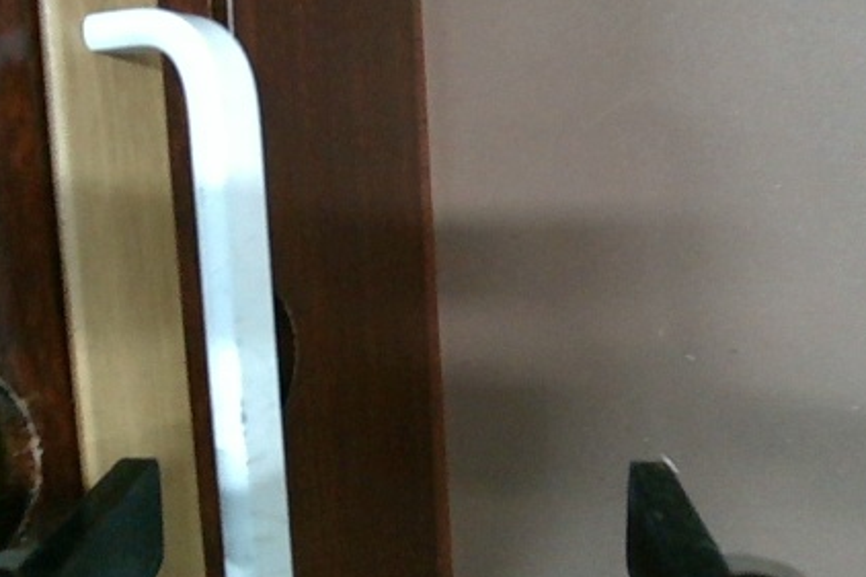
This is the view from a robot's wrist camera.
| left or right from the gripper to the handle @ [237, 378] | left |
| gripper centering move for the brass plate @ [107, 276] (inches) | left by 2.0; up by 2.0 |
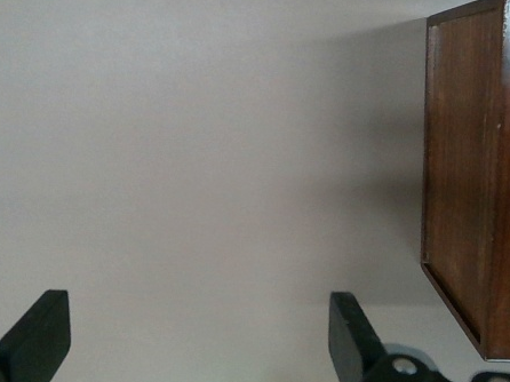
| left or right from the gripper to the wooden box @ [509, 166] | right |
